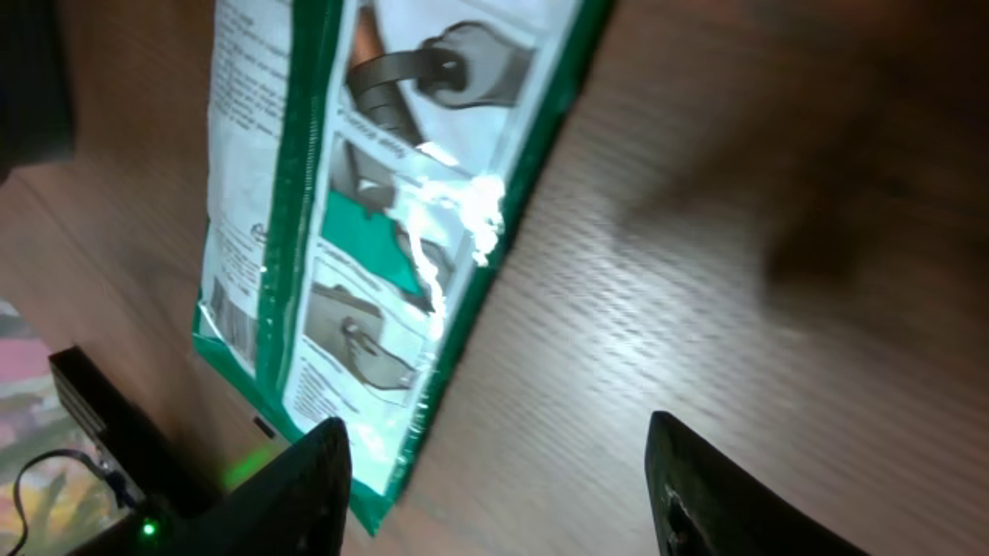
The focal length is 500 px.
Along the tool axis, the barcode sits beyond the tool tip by 5 in.
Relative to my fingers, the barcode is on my left.
